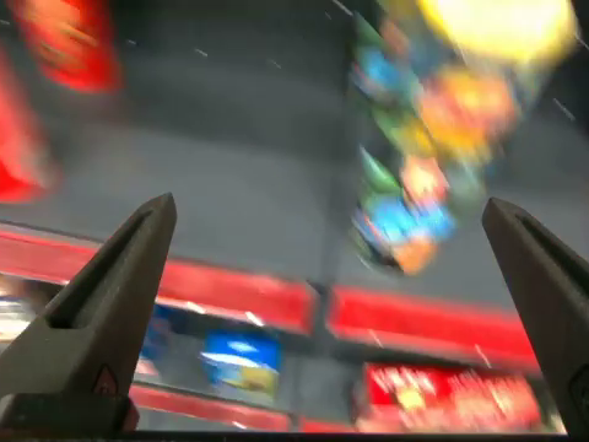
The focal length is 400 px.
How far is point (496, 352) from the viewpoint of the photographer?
0.31 metres

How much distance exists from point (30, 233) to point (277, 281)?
0.670ft

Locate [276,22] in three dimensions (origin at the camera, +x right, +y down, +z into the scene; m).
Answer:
(-0.022, -0.247, 0.497)

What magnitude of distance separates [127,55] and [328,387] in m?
0.56

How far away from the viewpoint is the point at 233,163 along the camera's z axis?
1.269 feet

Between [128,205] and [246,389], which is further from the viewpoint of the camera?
[246,389]

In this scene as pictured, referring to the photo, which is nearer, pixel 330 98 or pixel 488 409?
pixel 330 98

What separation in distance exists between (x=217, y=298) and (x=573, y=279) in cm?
27.1

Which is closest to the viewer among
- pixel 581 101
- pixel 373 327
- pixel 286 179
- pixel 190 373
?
pixel 373 327

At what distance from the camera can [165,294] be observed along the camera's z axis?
1.079ft

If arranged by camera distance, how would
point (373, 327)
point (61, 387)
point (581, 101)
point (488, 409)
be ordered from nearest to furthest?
1. point (61, 387)
2. point (373, 327)
3. point (581, 101)
4. point (488, 409)

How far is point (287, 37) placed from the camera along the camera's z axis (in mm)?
503

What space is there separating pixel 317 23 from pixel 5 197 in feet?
1.27

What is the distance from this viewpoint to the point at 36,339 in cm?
7.3

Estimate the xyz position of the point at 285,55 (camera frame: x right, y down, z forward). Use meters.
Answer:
(-0.011, -0.205, 0.497)

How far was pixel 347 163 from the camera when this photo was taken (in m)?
0.39

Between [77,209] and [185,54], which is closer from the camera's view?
[77,209]

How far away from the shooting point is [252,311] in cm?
32.2

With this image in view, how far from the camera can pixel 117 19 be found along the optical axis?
19.60 inches

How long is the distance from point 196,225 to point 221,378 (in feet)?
1.14

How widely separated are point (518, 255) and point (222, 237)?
0.26 m

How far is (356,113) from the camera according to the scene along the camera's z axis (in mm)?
445

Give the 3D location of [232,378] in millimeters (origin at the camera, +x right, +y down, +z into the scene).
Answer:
(-91, 233, 592)
